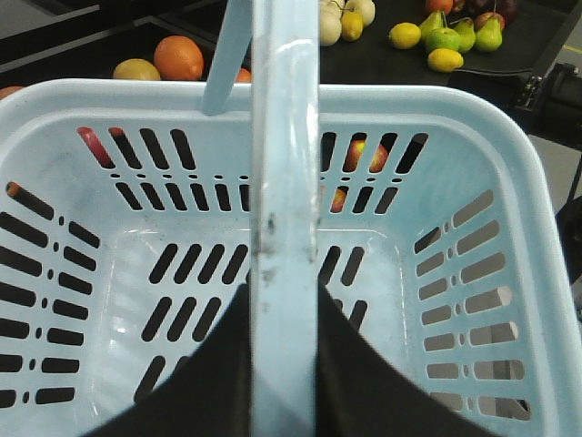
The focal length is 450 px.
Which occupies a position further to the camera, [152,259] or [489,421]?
[152,259]

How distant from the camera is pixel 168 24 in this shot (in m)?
0.966

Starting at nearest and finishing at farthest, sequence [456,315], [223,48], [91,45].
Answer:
[223,48] → [456,315] → [91,45]

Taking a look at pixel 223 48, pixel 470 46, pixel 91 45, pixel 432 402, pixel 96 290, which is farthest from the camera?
pixel 470 46

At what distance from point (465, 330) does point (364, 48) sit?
1.000m

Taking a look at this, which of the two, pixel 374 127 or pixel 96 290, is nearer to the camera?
pixel 374 127

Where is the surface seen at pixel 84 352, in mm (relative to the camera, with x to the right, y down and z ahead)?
(-134, 105, 310)

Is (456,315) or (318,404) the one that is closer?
(318,404)

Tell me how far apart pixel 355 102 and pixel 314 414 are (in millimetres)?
178

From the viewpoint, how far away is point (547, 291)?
19.1cm

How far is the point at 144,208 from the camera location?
1.123 ft

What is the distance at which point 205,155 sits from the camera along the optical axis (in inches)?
10.73

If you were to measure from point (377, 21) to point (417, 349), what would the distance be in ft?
3.775

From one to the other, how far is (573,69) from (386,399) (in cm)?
43.5

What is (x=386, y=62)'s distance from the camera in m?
1.093

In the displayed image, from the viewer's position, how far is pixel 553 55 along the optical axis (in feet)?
3.522

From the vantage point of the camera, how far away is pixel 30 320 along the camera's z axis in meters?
0.260

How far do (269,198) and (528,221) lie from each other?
0.167 metres

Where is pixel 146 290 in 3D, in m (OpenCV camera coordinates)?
(-0.099, 0.068, 0.337)

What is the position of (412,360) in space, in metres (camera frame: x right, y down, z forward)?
(0.092, 0.112, 0.313)

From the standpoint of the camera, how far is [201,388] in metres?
0.077

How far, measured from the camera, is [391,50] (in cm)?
114.3

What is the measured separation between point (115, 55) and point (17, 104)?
77.4 cm
